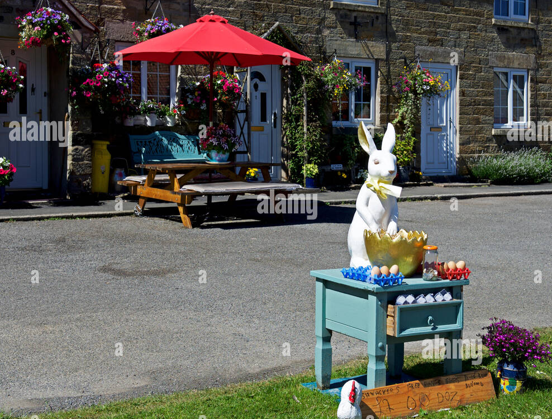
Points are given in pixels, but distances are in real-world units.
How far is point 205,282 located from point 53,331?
7.21 feet

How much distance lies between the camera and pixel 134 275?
8.51m

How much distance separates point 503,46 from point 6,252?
49.5 ft

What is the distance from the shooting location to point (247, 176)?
647 inches

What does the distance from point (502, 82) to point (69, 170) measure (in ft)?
39.4

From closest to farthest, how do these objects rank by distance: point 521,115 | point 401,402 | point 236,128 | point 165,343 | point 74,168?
point 401,402 < point 165,343 < point 74,168 < point 236,128 < point 521,115

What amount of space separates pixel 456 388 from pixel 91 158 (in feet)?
36.3

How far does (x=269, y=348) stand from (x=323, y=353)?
112cm

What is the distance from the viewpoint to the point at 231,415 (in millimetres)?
4354

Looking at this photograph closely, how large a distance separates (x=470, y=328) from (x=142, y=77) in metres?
10.9

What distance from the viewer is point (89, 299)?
7.36 metres

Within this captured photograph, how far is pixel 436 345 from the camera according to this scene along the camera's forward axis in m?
5.95

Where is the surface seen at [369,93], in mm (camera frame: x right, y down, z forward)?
(2222, -2763, 18816)

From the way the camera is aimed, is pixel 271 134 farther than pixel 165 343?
Yes

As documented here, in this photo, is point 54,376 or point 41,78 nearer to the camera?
point 54,376

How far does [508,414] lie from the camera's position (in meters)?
4.46

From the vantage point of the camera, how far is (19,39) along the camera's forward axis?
1339cm

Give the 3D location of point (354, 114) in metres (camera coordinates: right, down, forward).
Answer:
(1.85, -2.22, 18.62)

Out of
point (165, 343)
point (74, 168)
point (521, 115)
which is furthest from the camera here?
point (521, 115)

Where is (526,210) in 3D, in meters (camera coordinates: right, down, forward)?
(4.69, 0.02, 14.76)

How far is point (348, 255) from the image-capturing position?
32.2 ft

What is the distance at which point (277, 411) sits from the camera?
4.45m
